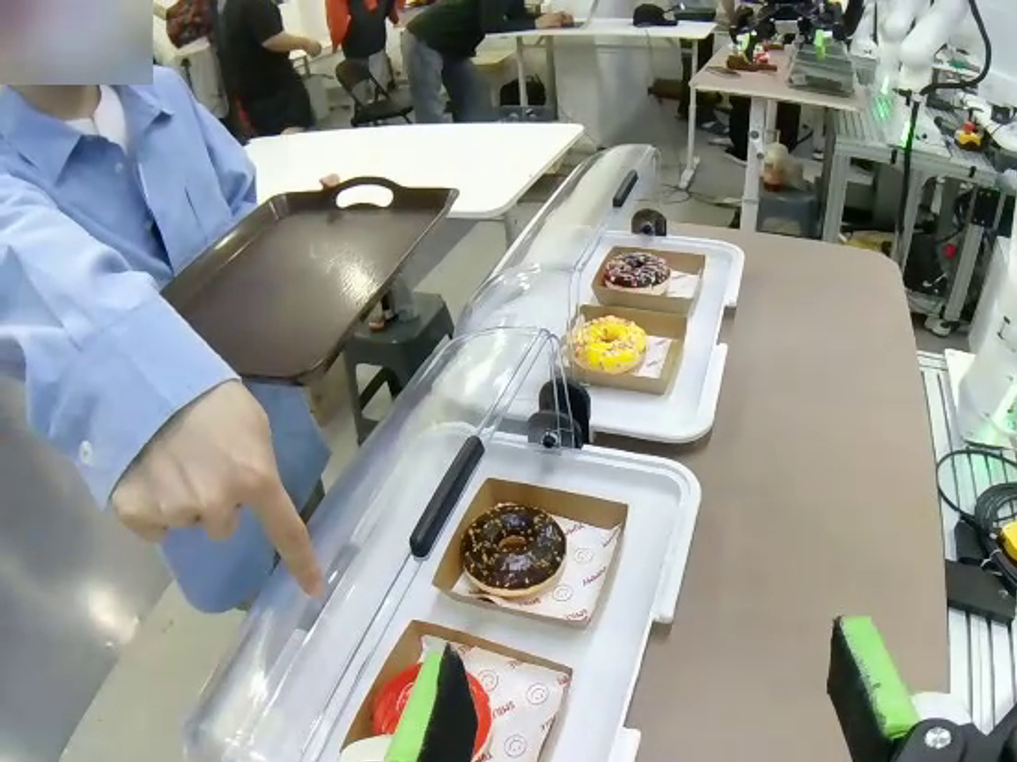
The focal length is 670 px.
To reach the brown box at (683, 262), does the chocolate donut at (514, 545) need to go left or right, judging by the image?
right
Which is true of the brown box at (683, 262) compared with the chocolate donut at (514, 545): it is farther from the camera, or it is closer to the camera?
farther
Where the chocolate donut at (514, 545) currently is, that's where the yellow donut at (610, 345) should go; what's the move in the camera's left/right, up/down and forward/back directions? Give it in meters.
0.089 to the left / 0.204 down / 0.189 back
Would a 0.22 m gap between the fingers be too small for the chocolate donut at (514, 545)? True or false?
false
